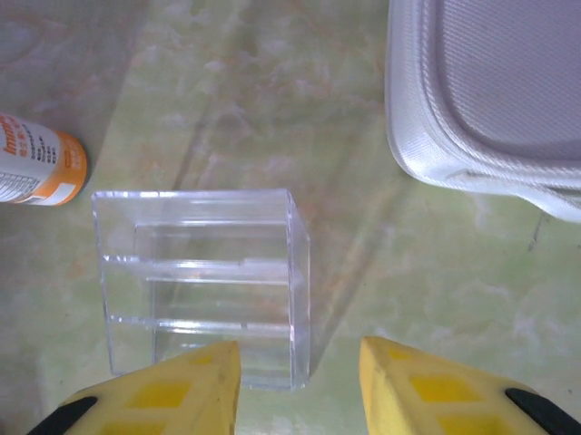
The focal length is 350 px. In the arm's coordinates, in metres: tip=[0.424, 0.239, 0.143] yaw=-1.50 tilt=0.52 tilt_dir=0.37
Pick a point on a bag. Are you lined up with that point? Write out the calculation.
Bag: pixel (483, 72)
Where the gripper would land: (334, 289)
Gap right in the image ≈ 0.061 m
Gap up in the image ≈ 0.088 m
Image right, in the arm's axes = (cos(yaw), sin(yaw)) = (cos(-1.50), sin(-1.50)) = (0.071, -0.997)
Image up, in the arm's axes = (-sin(yaw), cos(yaw)) = (0.997, 0.071)
Move = gap right × image right + gap up × image up = 0.061 × (0.071, -0.997) + 0.088 × (0.997, 0.071) = (0.092, -0.055) m
Target = tip + move = (0.424, 0.239) + (0.092, -0.055) = (0.516, 0.184) m
Length of the move = √(0.092² + (-0.055)²) = 0.107 m
Lined up (within 0.02 m)? 0.107 ≥ 0.02, so no
